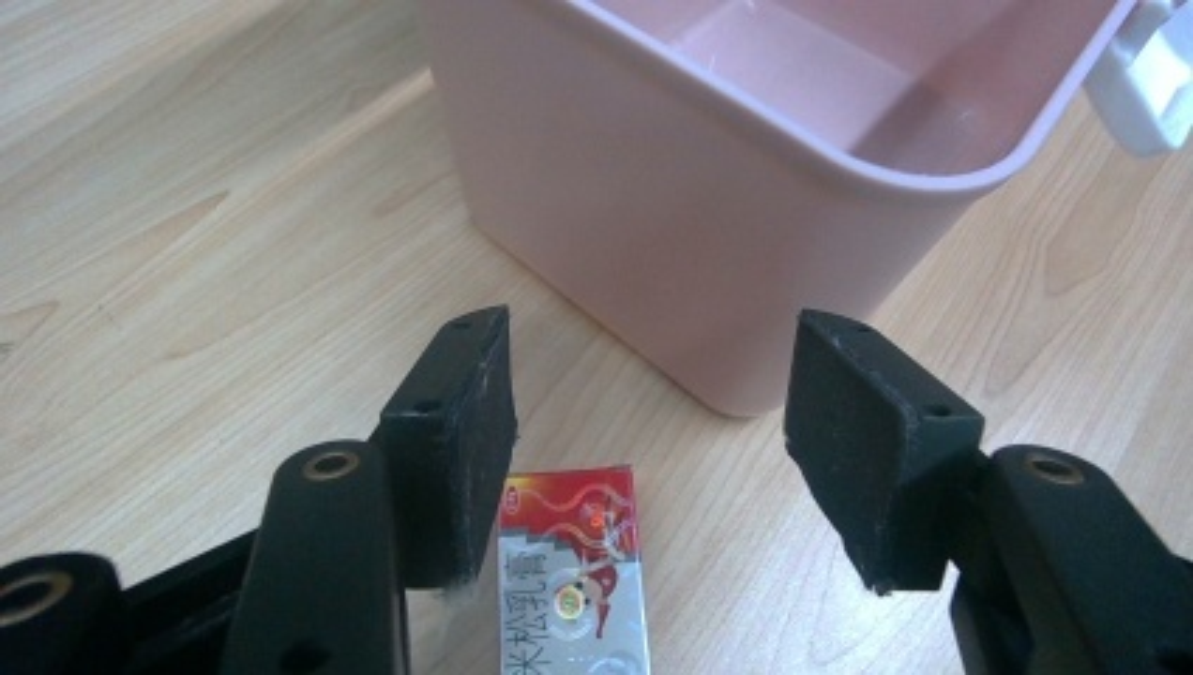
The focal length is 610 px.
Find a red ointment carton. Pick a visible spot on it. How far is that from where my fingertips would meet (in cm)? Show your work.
Where the fingertips would meet: pixel (648, 378), depth ~ 11.4 cm
Red ointment carton: pixel (572, 617), depth ~ 16.2 cm
Forward = object depth - fingertip depth = 16.2 - 11.4 = 4.8 cm
Right of the fingertips ~ -1.6 cm
Down from the fingertips ~ 6.7 cm
Straight-line distance = sqrt(forward**2 + right**2 + down**2) = sqrt(4.8**2 + (-1.6)**2 + 6.7**2) = 8.4 cm
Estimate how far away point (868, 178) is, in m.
0.100
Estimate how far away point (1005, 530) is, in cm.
6.3
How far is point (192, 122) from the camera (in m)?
0.267
